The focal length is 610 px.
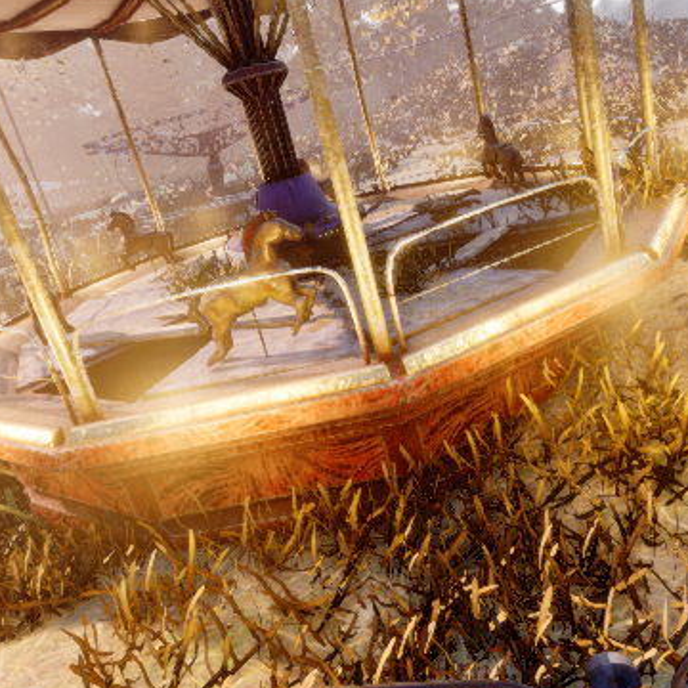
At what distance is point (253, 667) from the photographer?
3.25m

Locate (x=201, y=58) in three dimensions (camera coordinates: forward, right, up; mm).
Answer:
(75019, -17792, 35848)

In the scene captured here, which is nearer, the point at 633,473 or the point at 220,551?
the point at 633,473

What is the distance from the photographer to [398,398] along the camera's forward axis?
3.36 metres

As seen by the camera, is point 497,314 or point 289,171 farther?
point 289,171

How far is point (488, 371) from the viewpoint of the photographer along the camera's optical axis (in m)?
3.79

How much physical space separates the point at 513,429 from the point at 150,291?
5.37 meters

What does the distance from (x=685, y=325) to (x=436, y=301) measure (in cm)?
176

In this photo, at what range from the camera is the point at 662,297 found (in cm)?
466

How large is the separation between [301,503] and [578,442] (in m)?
1.90

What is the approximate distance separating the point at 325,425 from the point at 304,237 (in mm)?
3035

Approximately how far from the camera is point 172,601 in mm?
3851

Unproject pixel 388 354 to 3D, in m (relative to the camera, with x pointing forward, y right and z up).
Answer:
(3.60, 0.27, -0.05)

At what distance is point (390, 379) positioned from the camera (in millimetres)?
3384

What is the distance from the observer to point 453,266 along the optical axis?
527 cm

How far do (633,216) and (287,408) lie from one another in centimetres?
362

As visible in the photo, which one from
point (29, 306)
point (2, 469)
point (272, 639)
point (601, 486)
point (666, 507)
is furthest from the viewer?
point (2, 469)

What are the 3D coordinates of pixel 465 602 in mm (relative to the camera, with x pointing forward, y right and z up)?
(2920, 569, -1206)

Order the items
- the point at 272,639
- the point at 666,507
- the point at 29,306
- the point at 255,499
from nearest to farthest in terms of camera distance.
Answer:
the point at 272,639, the point at 666,507, the point at 255,499, the point at 29,306

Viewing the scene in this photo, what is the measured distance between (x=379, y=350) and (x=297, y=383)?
0.52 metres

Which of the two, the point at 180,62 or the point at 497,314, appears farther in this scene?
the point at 180,62

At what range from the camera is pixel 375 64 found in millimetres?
76065

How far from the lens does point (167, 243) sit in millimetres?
8878
